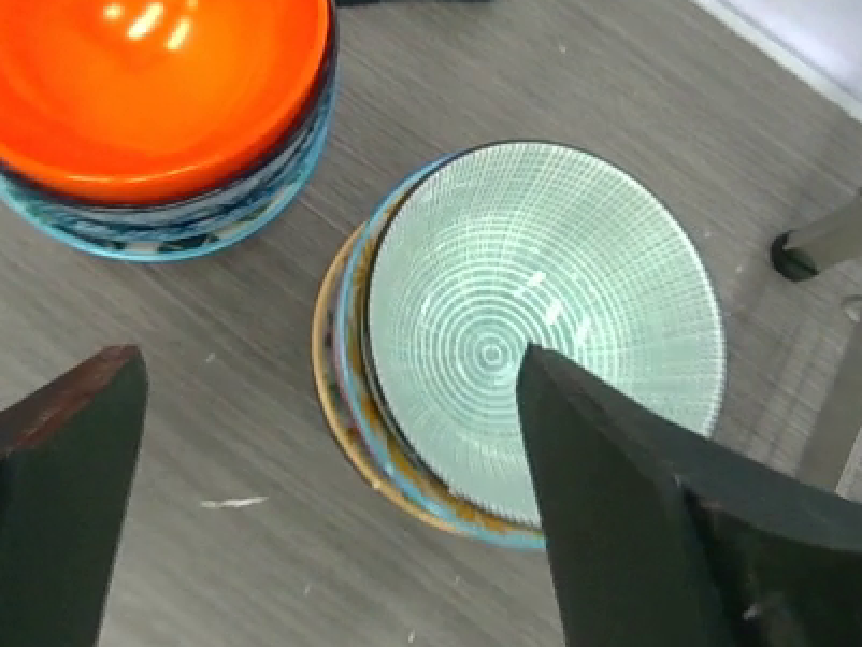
Q: Tell me how far the end effector's fingertips are from the pale mint bowl at column 527, row 243. Measure in millimeters. Tell me briefly.
A: Looks like 153 mm.
Q: Tell me whether the orange bowl at column 130, row 29 is left or right of the end effector. Tell me briefly.
A: From what I can see, left.
